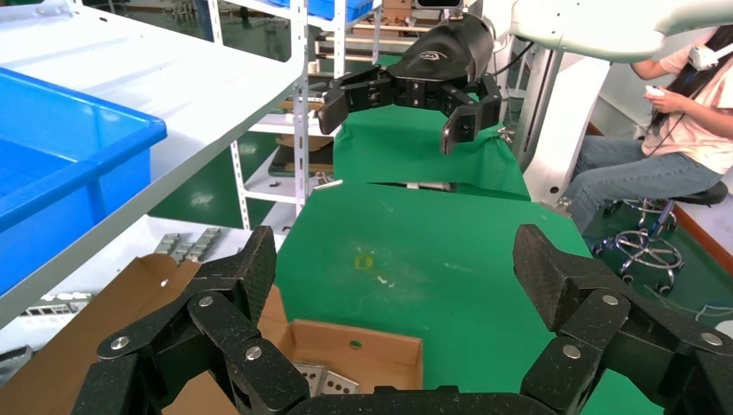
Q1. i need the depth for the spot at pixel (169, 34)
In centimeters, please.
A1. approx. 66.6 cm

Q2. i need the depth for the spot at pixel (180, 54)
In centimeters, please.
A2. approx. 64.5 cm

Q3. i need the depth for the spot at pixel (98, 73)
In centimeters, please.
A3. approx. 52.7 cm

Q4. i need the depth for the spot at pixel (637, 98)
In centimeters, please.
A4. approx. 285.0 cm

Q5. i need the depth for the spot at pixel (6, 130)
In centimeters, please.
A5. approx. 37.5 cm

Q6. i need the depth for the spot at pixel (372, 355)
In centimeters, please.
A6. approx. 51.8 cm

